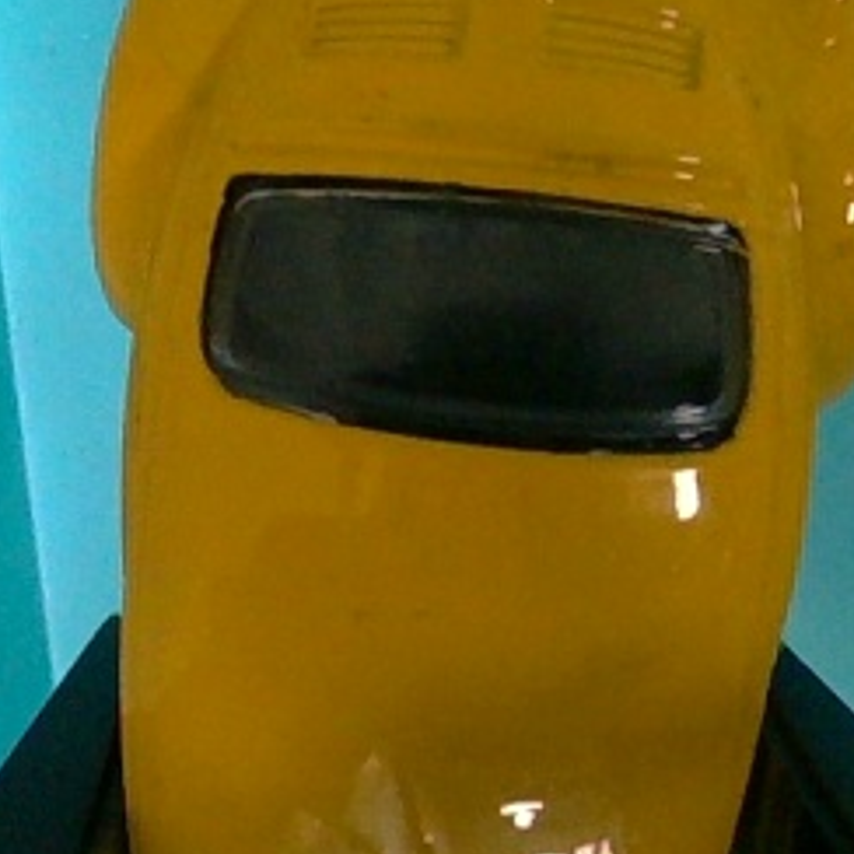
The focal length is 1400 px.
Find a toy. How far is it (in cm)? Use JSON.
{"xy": [470, 456], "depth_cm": 6.9}
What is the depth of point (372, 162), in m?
0.069
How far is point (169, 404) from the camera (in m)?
0.072
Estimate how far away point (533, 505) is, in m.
0.069
